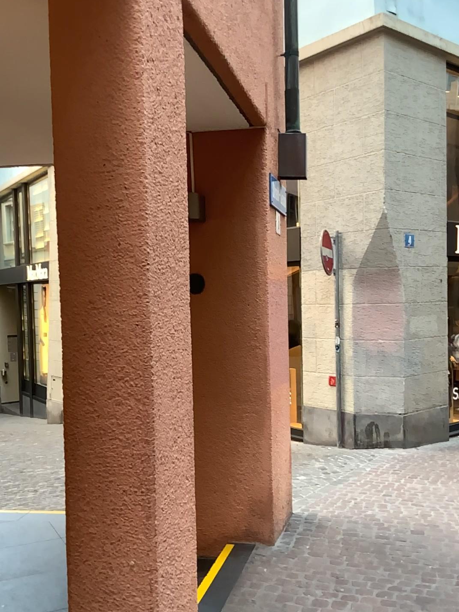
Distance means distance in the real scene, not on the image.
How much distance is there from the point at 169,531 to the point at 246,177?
2759 mm

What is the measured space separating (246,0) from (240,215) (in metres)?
1.27

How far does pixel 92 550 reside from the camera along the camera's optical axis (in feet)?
6.89

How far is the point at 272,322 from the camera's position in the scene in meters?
4.46

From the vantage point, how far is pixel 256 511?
14.8ft

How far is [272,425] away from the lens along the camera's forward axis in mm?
4528

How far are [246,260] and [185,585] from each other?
8.42 feet

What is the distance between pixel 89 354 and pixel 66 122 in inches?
27.7

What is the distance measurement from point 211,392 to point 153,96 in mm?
2671

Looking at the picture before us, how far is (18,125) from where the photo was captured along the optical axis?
170 inches

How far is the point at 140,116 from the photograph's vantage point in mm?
2153

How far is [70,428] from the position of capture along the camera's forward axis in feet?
7.04

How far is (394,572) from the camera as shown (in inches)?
154

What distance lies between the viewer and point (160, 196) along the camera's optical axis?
2.24 metres

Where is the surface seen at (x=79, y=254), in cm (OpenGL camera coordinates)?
(-45, 16, -209)

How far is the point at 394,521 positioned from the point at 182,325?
326 centimetres

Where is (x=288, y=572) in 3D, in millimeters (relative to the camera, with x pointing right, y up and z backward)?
(343, -1549, -3929)

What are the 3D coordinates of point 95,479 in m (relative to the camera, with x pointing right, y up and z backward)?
(-0.41, -0.53, -2.10)
